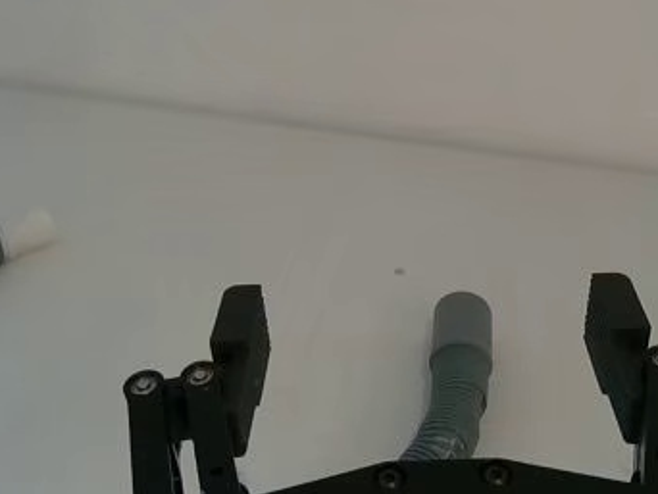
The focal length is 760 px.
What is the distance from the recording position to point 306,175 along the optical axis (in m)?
0.48

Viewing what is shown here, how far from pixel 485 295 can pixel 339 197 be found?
0.13 meters

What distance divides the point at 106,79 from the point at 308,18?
189mm

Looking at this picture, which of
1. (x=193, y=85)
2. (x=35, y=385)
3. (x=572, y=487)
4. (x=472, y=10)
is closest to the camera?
(x=572, y=487)

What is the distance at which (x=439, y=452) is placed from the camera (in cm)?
27.3

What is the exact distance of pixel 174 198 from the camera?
466 mm

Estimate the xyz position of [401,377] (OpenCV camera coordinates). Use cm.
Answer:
(3.1, 5.5, 32.3)

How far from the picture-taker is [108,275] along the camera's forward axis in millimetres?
406

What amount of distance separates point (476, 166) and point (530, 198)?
0.05 meters

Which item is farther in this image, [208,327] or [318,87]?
[318,87]

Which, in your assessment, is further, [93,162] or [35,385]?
[93,162]

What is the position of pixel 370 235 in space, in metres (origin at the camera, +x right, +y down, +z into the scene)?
(0.023, -0.007, 0.416)

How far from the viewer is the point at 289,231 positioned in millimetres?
428

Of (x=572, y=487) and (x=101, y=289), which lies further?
(x=101, y=289)

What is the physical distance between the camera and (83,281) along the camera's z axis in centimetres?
40.2

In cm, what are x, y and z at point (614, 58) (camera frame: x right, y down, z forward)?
(16.4, -10.9, 41.7)

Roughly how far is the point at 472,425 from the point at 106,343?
17.4cm

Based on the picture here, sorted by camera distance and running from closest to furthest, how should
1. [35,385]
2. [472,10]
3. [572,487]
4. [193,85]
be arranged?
[572,487]
[35,385]
[472,10]
[193,85]

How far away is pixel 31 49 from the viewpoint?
23.77 inches

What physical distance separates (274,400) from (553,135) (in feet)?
0.83

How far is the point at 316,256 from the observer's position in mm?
405

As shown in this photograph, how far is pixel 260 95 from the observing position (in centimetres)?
54.1

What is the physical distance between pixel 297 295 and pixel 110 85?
0.30m
